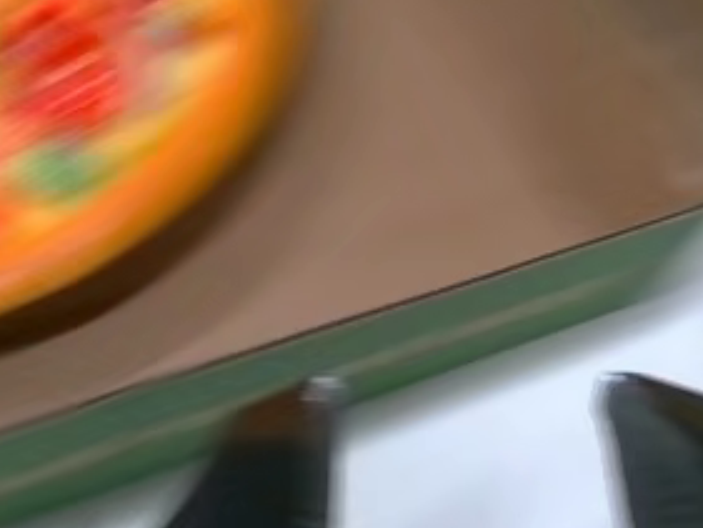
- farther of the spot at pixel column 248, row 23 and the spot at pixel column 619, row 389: the spot at pixel column 248, row 23
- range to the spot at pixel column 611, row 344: 20 centimetres
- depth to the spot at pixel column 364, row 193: 20 centimetres
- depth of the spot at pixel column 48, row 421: 15 centimetres
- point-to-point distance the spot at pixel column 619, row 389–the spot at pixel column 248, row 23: 13 centimetres
